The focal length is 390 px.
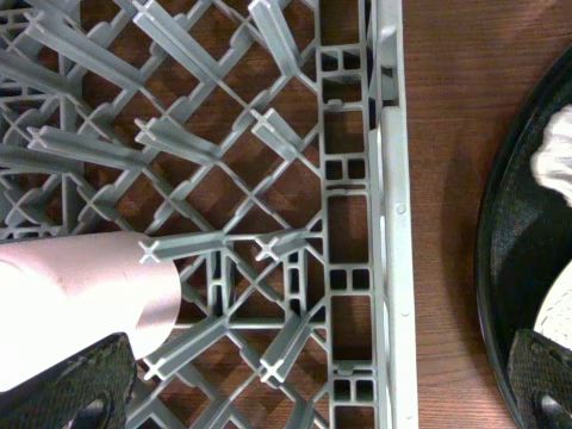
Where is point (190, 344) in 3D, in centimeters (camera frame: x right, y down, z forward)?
(-4.9, 6.7, 20.4)

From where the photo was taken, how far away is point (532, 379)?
0.264 ft

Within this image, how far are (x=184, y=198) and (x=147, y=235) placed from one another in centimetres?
3.4

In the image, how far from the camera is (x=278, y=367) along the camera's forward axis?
0.165 m

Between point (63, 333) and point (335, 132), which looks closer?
point (63, 333)

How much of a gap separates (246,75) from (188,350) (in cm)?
17.6

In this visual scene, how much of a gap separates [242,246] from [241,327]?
0.051 m

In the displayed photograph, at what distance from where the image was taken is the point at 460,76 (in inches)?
9.31

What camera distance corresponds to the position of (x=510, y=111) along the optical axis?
23.0 cm

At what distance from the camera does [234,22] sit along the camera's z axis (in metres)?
0.263

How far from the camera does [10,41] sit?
0.929 feet

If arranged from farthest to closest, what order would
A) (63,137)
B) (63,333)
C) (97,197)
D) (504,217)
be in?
(97,197) > (504,217) > (63,137) > (63,333)

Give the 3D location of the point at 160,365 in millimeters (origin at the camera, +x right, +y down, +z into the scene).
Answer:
(-55, 66, 175)

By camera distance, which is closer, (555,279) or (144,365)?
(555,279)

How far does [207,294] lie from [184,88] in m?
0.140

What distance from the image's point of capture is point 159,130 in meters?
0.183

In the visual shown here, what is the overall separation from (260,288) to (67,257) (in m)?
0.106

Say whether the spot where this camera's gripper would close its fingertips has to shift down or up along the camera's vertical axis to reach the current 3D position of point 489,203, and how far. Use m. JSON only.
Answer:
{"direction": "up", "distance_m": 0.040}

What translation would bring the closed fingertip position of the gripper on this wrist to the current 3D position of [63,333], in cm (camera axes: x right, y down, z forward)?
(-9.7, 1.4, 6.9)

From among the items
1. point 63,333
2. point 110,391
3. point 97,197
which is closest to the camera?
point 110,391

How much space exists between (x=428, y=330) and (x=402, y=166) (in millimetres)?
138

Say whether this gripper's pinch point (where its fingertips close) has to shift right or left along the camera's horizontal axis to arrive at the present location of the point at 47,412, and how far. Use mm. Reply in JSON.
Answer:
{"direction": "left", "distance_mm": 50}

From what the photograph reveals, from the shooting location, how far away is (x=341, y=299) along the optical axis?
24.5cm

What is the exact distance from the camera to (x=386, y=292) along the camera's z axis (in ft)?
0.489

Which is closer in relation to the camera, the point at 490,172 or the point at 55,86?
the point at 490,172

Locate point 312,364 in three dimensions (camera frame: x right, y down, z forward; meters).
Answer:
(0.018, 0.098, 0.253)

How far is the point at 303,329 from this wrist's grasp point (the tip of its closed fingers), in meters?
0.125
